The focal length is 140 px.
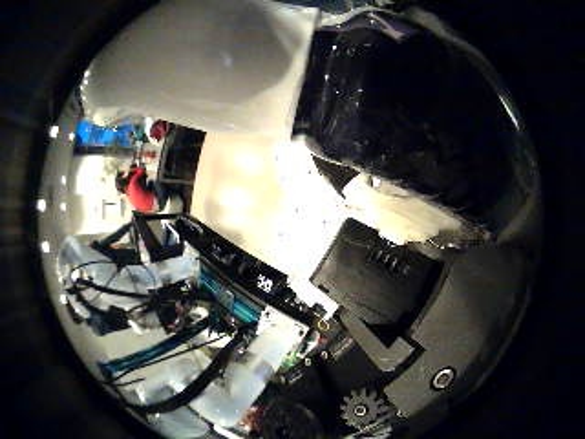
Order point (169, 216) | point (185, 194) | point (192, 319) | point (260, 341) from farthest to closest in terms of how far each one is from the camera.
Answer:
point (185, 194) > point (169, 216) > point (192, 319) > point (260, 341)

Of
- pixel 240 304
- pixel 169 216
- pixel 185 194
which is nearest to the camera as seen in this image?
pixel 240 304

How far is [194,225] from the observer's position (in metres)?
0.86

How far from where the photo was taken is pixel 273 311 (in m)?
0.34

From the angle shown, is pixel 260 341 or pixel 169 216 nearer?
pixel 260 341

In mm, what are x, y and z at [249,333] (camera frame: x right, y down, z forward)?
(-161, 449, 413)

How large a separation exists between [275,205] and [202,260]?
38.0cm

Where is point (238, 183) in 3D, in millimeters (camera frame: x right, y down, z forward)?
(-180, -109, 445)

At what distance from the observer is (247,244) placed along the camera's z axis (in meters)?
0.44

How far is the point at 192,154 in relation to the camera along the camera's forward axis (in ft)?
5.34

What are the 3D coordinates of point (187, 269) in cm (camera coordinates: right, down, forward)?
(-42.4, 21.9, 45.7)

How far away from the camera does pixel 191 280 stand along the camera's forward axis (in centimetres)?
48.6

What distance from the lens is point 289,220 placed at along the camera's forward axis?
36.7 cm

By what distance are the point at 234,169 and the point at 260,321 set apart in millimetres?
505

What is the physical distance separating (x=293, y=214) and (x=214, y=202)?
343mm

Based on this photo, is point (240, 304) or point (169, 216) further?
point (169, 216)

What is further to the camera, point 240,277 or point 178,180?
point 178,180

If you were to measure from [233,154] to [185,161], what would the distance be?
2004 mm

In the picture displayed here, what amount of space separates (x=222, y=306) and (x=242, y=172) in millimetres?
508

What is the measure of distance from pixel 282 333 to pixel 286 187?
397 mm

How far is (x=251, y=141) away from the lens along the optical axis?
1.376 feet

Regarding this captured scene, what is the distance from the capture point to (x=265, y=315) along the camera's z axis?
13.74 inches

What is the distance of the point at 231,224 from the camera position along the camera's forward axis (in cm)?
46.6
